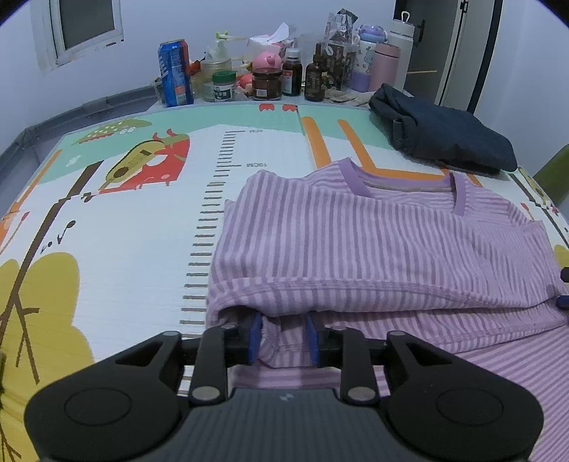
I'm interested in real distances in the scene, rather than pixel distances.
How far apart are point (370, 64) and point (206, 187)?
57.7cm

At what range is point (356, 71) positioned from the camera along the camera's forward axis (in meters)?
0.586

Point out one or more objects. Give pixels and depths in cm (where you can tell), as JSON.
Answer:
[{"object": "pink tumbler", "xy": [384, 66], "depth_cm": 52.2}, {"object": "printed foam play mat", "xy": [117, 227], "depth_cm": 24.9}, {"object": "lilac-and-white striped knit T-shirt", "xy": [373, 242]}, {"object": "blue drink can", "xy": [175, 73], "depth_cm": 44.0}]

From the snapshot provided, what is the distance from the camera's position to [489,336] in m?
0.173

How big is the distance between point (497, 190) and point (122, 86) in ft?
5.135

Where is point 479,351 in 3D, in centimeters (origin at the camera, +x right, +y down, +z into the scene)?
(17.0, 8.8, 17.3)

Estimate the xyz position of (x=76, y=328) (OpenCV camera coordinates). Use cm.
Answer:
(-18.2, 6.8, 17.2)

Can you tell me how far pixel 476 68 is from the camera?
1065 mm

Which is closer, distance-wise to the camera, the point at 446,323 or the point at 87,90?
the point at 446,323

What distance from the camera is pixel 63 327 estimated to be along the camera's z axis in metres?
0.170

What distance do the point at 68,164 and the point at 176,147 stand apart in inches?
10.16

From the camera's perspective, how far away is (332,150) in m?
0.383

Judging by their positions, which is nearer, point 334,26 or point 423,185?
point 423,185

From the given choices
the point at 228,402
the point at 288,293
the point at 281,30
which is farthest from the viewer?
the point at 281,30

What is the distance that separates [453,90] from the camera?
1365 millimetres

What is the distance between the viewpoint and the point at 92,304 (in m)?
0.189

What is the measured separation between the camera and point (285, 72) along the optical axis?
527mm

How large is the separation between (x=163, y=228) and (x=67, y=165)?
1.202ft
